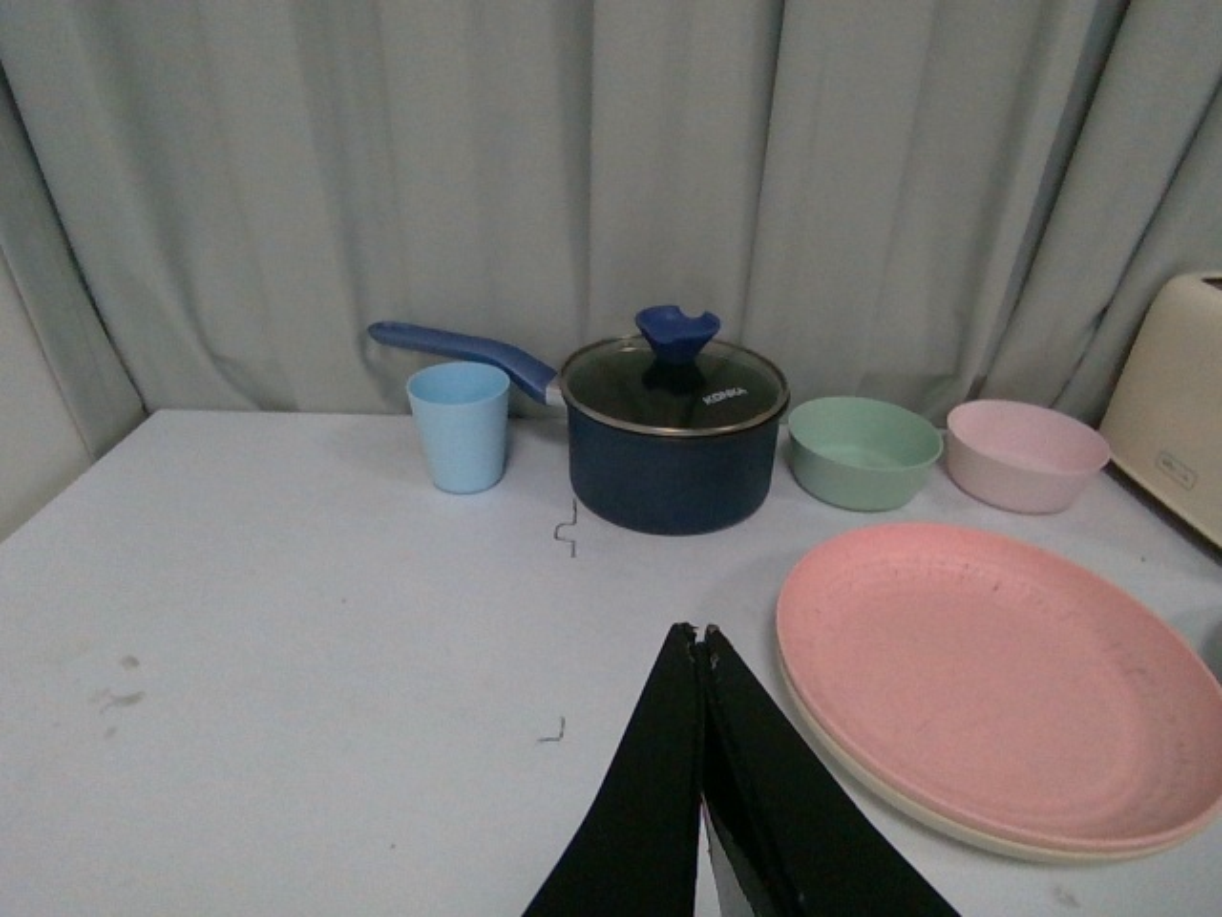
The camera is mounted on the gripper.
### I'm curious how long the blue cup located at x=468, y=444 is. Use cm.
approx. 10.3cm

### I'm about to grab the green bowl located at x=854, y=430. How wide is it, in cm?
approx. 11.3cm

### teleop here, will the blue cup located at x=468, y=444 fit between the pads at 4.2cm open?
nope

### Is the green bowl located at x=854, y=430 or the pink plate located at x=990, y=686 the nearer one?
the pink plate

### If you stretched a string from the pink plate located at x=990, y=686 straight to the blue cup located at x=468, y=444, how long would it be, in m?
approx. 0.377m

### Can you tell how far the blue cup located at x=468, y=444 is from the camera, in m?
approx. 0.569m

